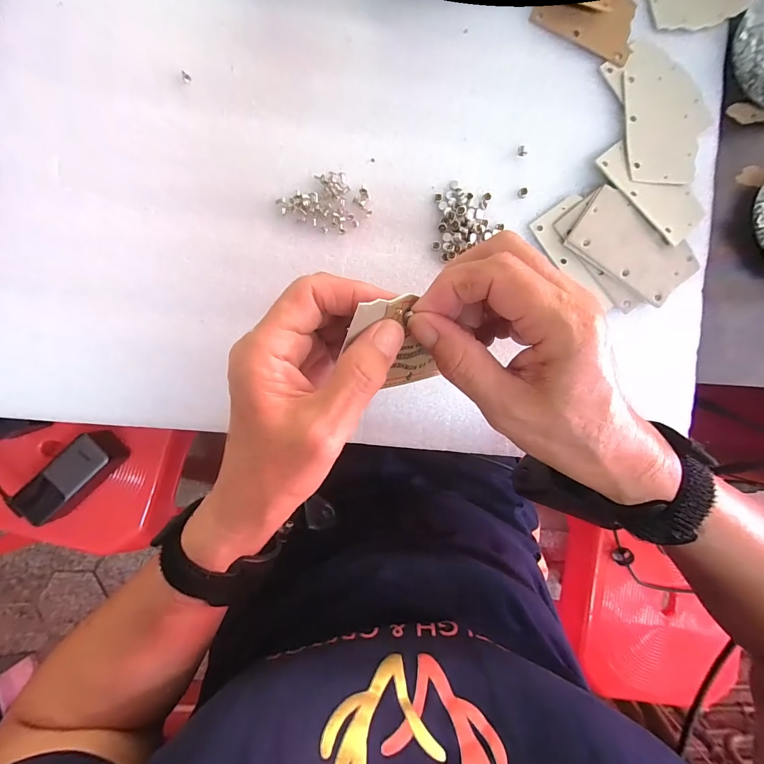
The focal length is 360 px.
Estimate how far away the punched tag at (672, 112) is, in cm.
27.3
